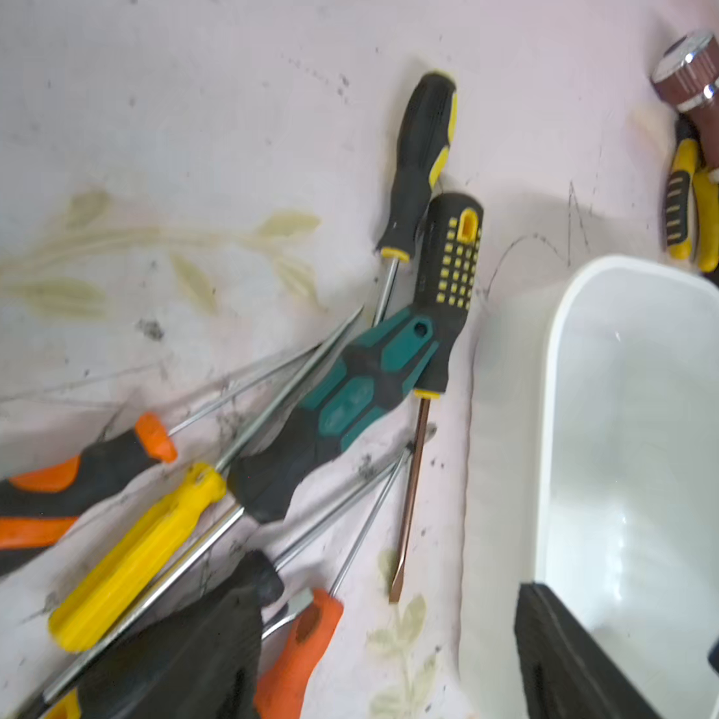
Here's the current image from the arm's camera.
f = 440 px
<question>State the lateral offset of the maroon tap fitting at pixel 701,104 with respect to the gripper tips. (Unit: cm)</question>
<answer>Right by 21.9 cm.</answer>
<question>The maroon tap fitting at pixel 701,104 — depth (cm)?</question>
<answer>30.4 cm.</answer>
<question>Up or down, going by the wrist camera, to point the end effector at the maroon tap fitting at pixel 701,104?</question>
<answer>Up.</answer>
